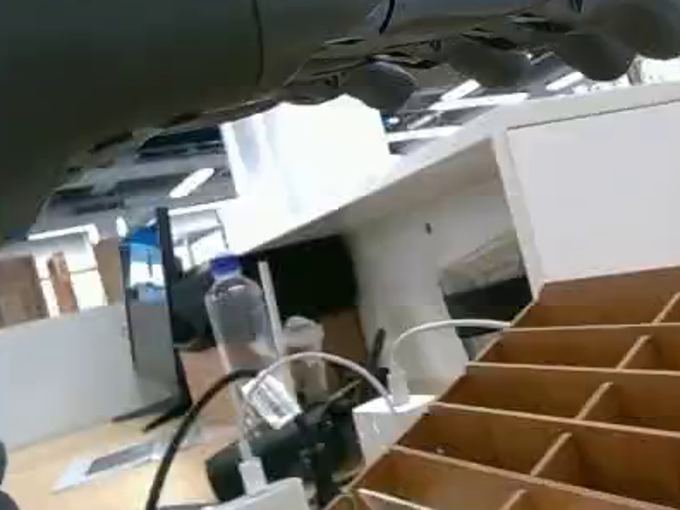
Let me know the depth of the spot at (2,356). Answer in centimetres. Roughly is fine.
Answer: About 149 centimetres
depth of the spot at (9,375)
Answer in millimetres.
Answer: About 1485 millimetres
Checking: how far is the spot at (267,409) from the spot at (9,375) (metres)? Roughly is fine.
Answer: About 1.21 metres
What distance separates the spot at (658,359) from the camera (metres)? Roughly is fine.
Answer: About 0.25 metres
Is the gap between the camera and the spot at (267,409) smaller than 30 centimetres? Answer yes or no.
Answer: No
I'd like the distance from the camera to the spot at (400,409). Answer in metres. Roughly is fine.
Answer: About 0.39 metres
